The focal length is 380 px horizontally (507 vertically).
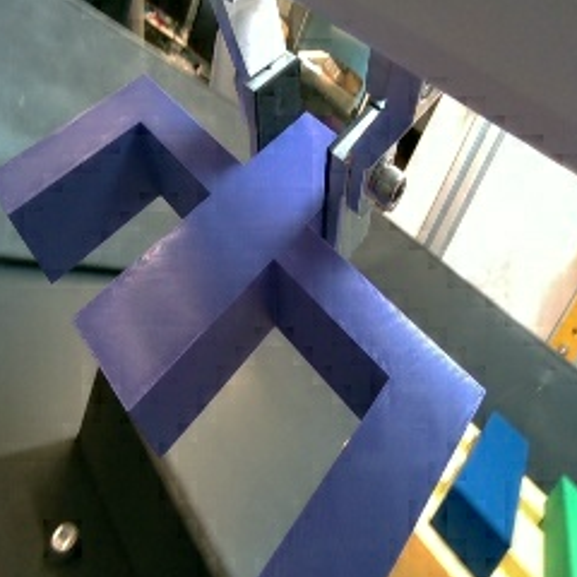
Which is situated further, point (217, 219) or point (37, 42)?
point (37, 42)

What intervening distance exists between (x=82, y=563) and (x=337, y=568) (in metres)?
0.144

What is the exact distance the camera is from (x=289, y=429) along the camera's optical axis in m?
0.334

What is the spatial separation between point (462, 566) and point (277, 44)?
0.236 metres

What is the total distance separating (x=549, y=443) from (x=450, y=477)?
0.227m

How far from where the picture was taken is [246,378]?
355 mm

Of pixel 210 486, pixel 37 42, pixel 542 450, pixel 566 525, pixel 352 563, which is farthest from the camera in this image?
pixel 542 450

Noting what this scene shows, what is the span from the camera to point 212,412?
296mm

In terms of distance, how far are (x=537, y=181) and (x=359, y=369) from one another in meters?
0.582

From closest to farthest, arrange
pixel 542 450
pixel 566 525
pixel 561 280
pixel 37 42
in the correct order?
pixel 566 525 < pixel 37 42 < pixel 542 450 < pixel 561 280

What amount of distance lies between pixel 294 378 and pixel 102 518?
0.796 ft

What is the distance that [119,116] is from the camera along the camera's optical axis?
0.457ft

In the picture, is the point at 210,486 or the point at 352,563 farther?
the point at 210,486

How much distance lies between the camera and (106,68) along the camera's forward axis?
381mm

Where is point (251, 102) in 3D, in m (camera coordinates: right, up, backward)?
(-0.013, 0.050, -0.133)

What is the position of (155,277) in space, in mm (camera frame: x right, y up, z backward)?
(-38, 2, -106)

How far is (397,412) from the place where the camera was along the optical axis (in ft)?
0.297

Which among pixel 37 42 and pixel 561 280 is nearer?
pixel 37 42

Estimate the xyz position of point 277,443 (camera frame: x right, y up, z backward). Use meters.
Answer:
(-0.009, -0.096, -0.311)

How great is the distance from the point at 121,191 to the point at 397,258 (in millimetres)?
468

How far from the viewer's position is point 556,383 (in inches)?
17.50

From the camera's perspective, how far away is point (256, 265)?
0.360 ft

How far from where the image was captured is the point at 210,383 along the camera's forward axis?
11.3 centimetres
